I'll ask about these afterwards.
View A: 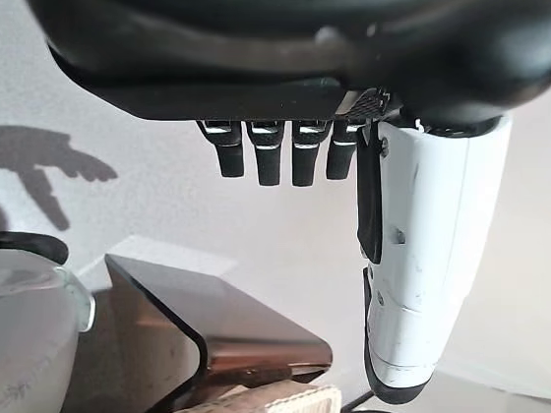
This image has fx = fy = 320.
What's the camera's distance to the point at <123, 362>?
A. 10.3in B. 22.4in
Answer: B.
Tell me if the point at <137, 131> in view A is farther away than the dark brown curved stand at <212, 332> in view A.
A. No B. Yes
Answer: B.
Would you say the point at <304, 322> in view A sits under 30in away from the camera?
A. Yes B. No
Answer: B.
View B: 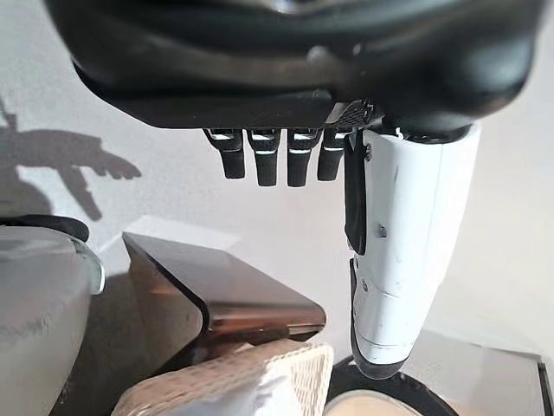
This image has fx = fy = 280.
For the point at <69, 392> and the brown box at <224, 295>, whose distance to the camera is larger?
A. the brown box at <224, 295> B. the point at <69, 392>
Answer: B.
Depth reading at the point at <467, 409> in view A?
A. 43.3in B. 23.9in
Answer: A.
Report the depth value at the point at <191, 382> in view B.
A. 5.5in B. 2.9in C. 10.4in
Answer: C.
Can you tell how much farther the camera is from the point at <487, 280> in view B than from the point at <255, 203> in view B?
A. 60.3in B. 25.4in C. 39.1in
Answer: B.
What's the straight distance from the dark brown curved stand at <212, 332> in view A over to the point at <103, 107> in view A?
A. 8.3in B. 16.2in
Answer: B.
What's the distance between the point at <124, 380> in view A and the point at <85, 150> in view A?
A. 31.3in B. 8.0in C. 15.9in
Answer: C.
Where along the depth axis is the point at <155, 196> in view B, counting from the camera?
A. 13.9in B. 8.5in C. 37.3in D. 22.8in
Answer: D.
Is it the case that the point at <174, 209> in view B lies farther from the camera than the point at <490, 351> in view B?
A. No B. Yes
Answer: A.
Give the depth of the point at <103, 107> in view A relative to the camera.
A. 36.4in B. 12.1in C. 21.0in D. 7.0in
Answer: C.
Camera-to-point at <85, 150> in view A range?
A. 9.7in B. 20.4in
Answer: B.
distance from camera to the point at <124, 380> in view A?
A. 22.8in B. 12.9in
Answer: A.
